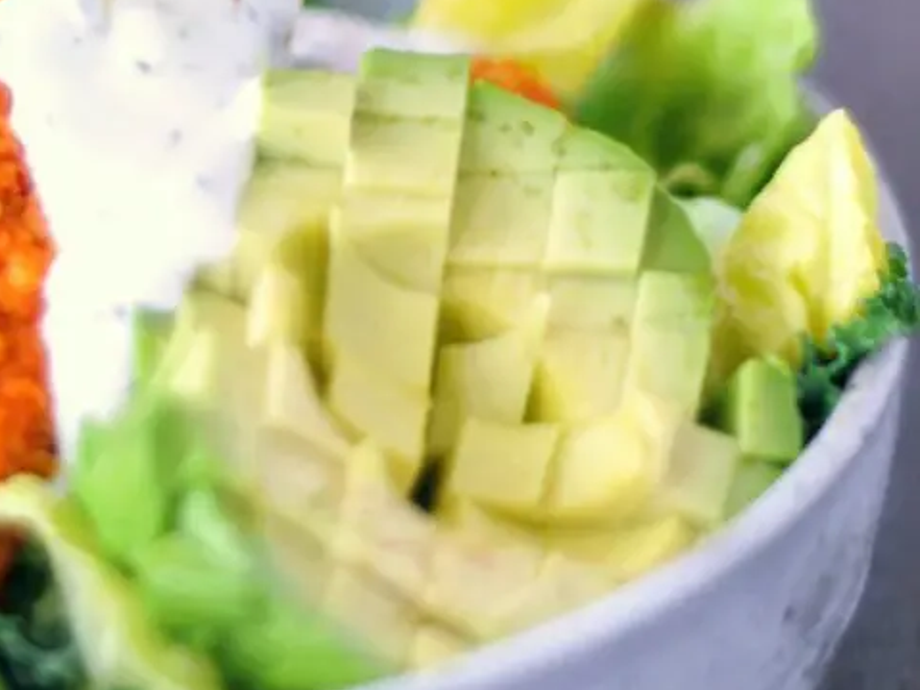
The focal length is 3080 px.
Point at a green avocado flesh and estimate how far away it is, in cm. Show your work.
Pixel: (463, 362)
Endpoints: (267, 79), (619, 581)
Apparent span = √((619 − 267)² + (581 − 79)²) = 613 px
Physical span ≈ 7.0 cm
Depth = focal length × physical span ÷ apparent span = 3080 × 7.0 ÷ 613 = 35.2 cm
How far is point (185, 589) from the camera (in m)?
0.332
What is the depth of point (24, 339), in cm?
36.7
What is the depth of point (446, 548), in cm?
33.7
